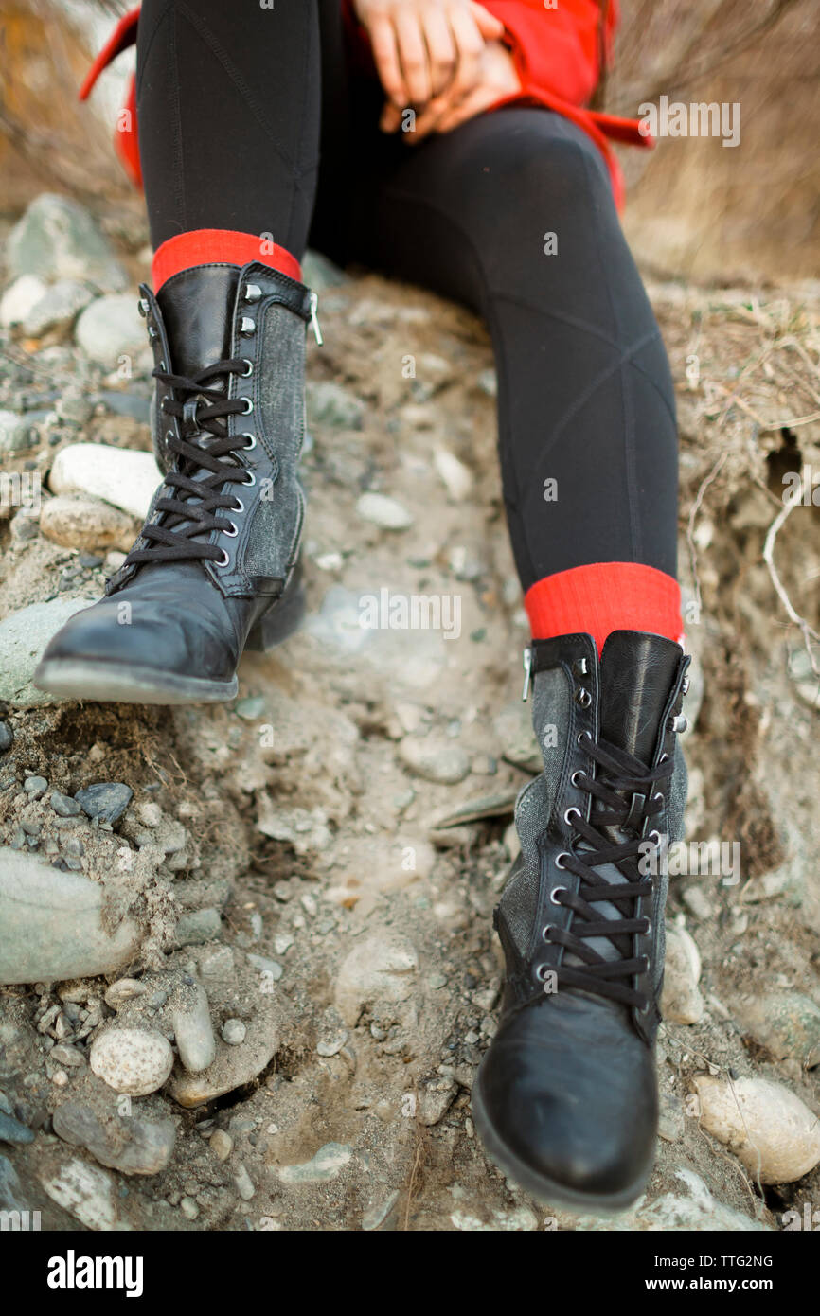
In terms of distance to the camera, between the black lace-up boot @ [587, 927] and the white stone @ [107, 475] the larger belongs to the white stone.
In camera coordinates, the red sock @ [606, 601] has a depth of 55.9 centimeters.
The maximum extent of the black lace-up boot @ [587, 927] is roughly 32.0 centimeters.
The width of the black lace-up boot @ [587, 927] is 9.3 centimeters.
